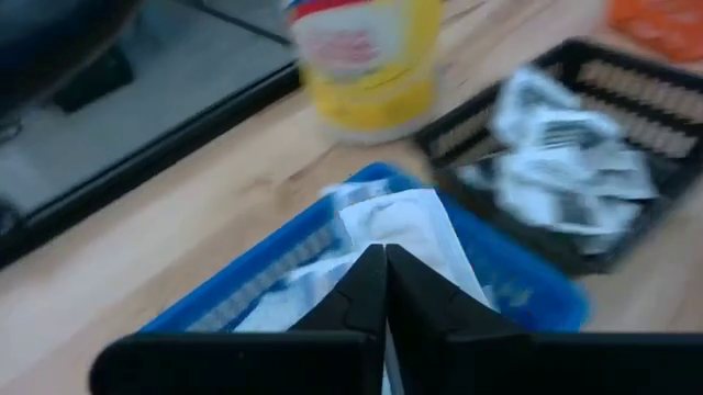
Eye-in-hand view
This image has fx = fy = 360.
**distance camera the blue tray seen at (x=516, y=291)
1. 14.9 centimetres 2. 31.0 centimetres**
1. 14.9 centimetres

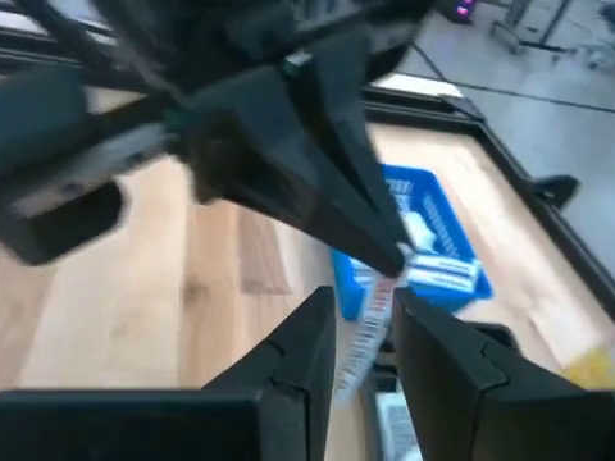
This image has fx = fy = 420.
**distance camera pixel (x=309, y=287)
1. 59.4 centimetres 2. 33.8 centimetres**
2. 33.8 centimetres

